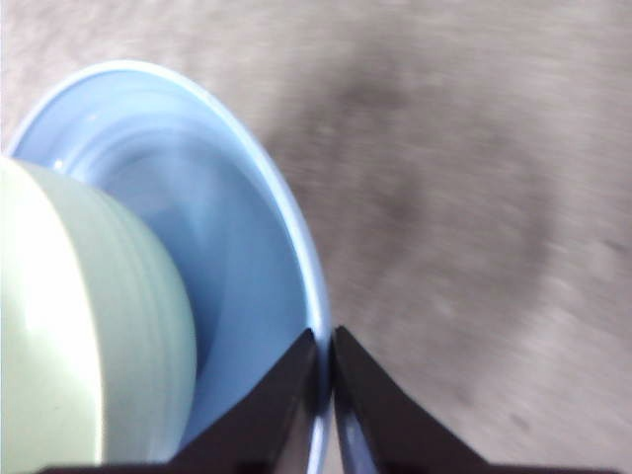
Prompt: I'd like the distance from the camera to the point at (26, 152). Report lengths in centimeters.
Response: Its depth is about 18.1cm.

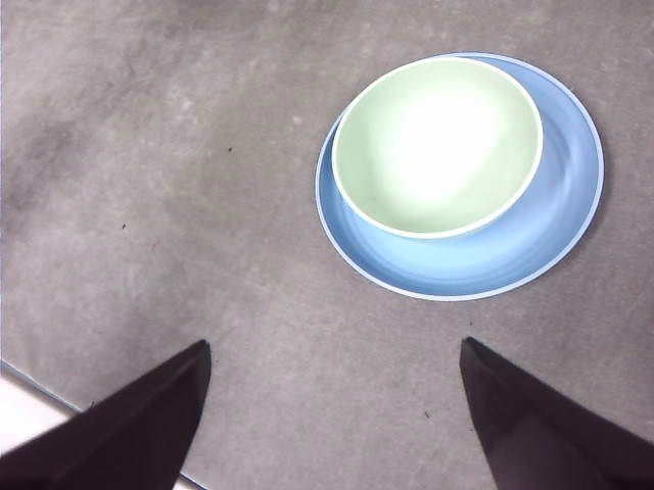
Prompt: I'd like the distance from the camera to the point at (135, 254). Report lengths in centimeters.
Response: Its depth is about 41.5cm.

